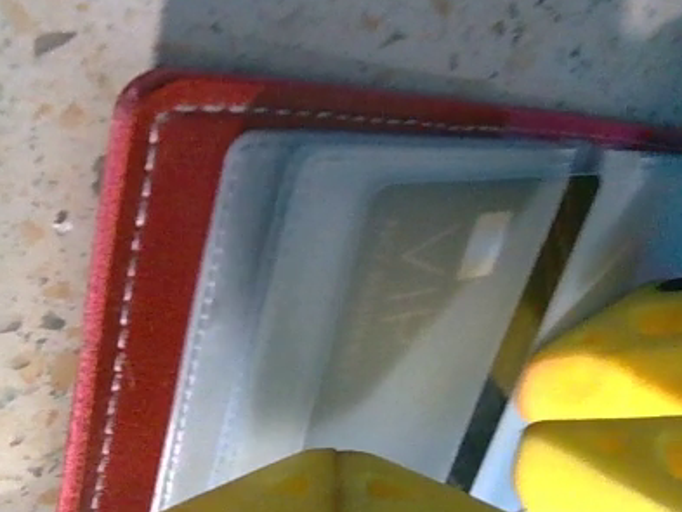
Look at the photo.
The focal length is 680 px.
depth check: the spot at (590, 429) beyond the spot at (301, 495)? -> Yep.
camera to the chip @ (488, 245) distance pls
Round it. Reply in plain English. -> The chip @ (488, 245) sits about 11 centimeters away.
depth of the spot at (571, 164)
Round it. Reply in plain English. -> Around 12 centimeters.
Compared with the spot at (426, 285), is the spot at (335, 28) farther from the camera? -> Nope.
